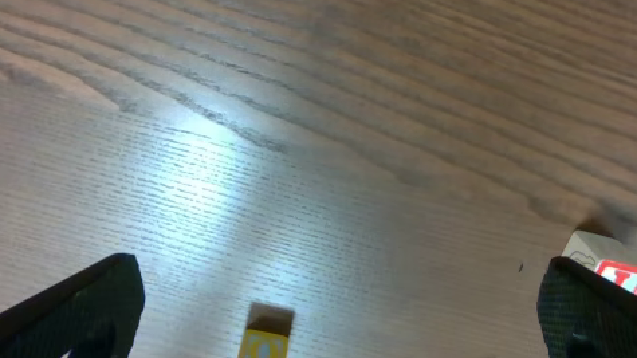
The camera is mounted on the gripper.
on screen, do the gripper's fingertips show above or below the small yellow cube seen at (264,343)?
above
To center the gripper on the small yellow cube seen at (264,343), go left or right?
left
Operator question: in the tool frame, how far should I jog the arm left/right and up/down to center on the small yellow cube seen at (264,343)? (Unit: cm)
left by 4.6, down by 17.9
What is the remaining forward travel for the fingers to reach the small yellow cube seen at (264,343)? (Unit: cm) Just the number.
11.9
